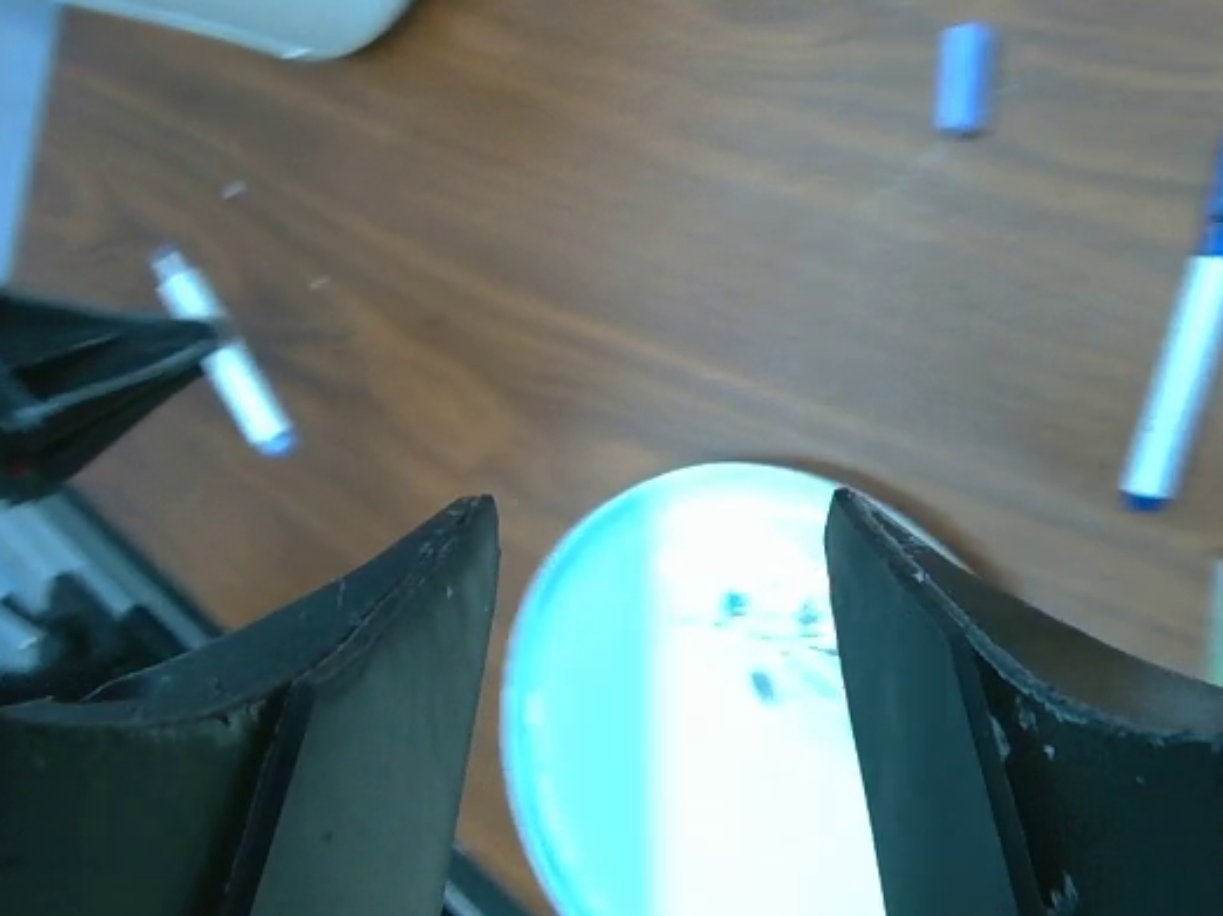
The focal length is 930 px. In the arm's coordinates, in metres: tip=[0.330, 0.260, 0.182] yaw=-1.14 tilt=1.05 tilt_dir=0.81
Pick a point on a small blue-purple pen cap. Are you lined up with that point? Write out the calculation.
Small blue-purple pen cap: at (968, 45)
Spot straight below the gripper: (949, 483)
Gap right in the picture ≈ 0.012 m
Gap up in the picture ≈ 0.132 m
Picture right, in the arm's axes = (cos(yaw), sin(yaw)) = (cos(-1.14), sin(-1.14)) = (0.418, -0.909)
Picture up, in the arm's axes = (-sin(yaw), cos(yaw)) = (0.909, 0.418)
Move = gap right · picture right + gap up · picture up = 0.012 · (0.418, -0.909) + 0.132 · (0.909, 0.418) = (0.125, 0.044) m
Target = tip + move = (0.330, 0.260) + (0.125, 0.044) = (0.455, 0.304) m
Length of the move = √(0.125² + 0.044²) = 0.133 m
Lined up (within 0.02 m)? 0.133 ≥ 0.02, so no
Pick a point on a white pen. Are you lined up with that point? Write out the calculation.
White pen: at (244, 392)
Spot straight below the gripper: (949, 483)
Gap right in the picture ≈ -0.270 m
Gap up in the picture ≈ 0.034 m
Picture right, in the arm's axes = (cos(yaw), sin(yaw)) = (cos(-1.14), sin(-1.14)) = (0.418, -0.909)
Picture up, in the arm's axes = (-sin(yaw), cos(yaw)) = (0.909, 0.418)
Move = gap right · picture right + gap up · picture up = -0.270 · (0.418, -0.909) + 0.034 · (0.909, 0.418) = (-0.082, 0.260) m
Target = tip + move = (0.330, 0.260) + (-0.082, 0.260) = (0.248, 0.520) m
Length of the move = √((-0.082)² + 0.260²) = 0.273 m
Lined up (within 0.02 m)? 0.273 ≥ 0.02, so no
